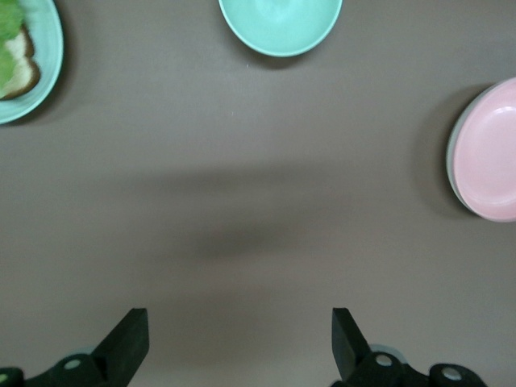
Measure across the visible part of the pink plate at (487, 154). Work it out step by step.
Actual size ≈ 17.2 cm
Opposite edges: (480, 93), (480, 216)
Size in the image = 216 - 93 = 123 px
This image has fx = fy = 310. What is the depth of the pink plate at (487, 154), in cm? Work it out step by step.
Distance = focal length * actual size / size in the image = 310 * 17.2 / 123 = 43.3 cm
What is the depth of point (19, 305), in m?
0.432
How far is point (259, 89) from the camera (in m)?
0.398
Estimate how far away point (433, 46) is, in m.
0.407
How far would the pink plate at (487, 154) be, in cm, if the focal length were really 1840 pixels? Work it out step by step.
Distance = focal length * actual size / size in the image = 1840 * 17.2 / 123 = 257.3 cm
